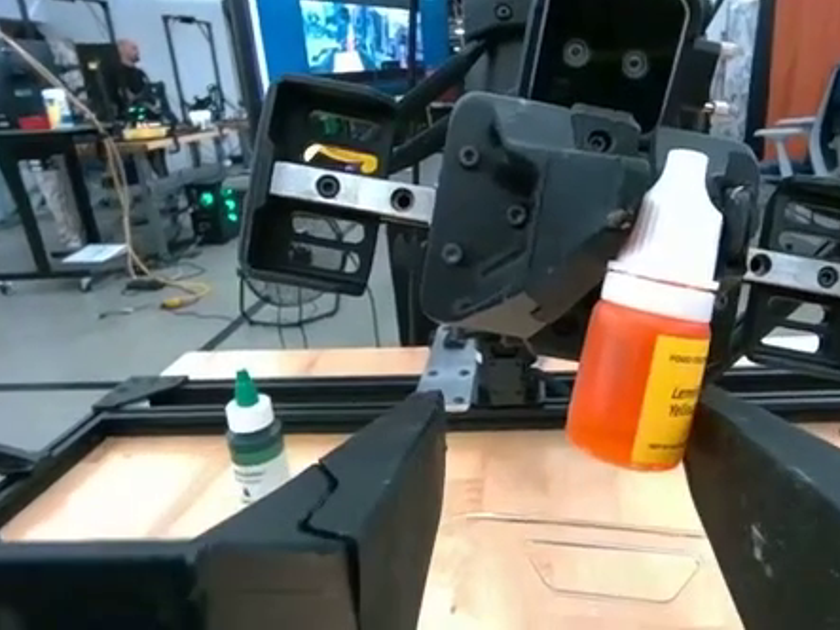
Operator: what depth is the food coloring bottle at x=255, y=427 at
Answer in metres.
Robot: 0.379 m.
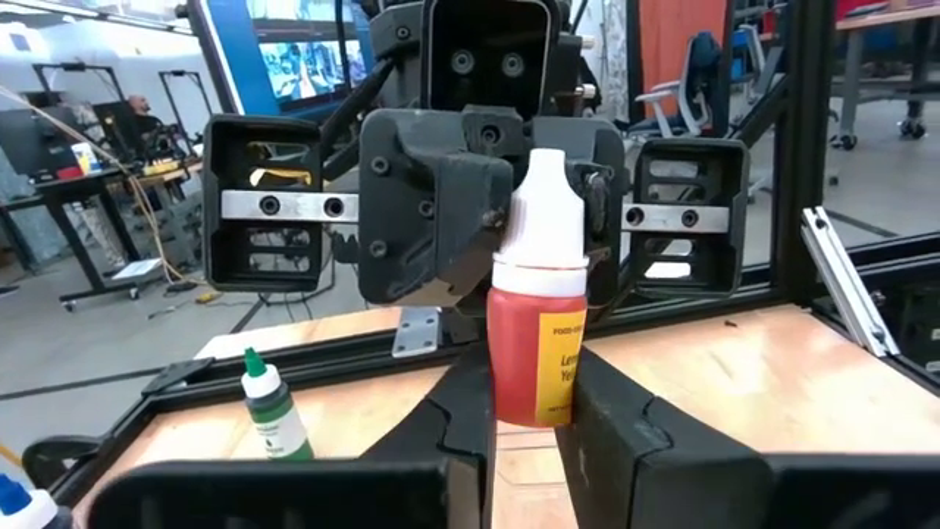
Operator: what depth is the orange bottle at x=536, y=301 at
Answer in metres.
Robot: 0.083 m.
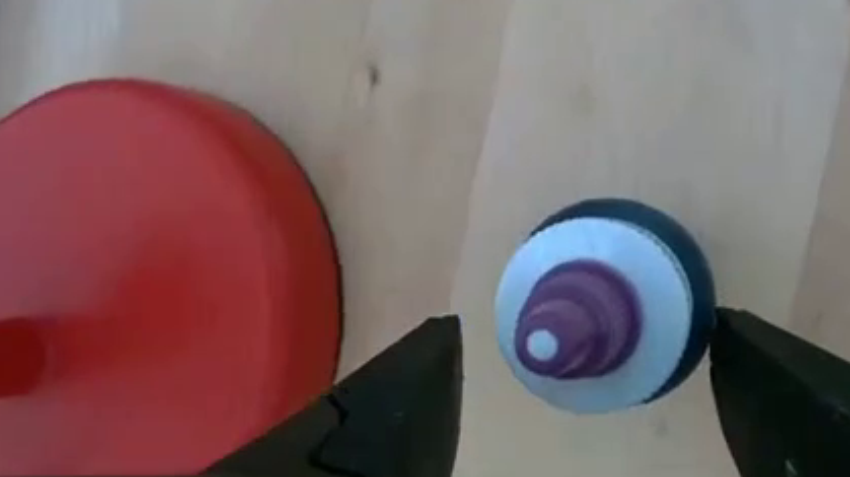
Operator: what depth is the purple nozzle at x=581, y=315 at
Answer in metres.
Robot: 0.088 m.
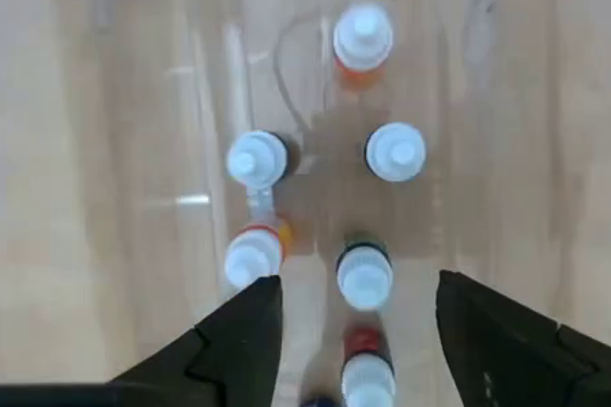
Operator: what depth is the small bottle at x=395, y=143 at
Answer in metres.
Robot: 0.115 m.
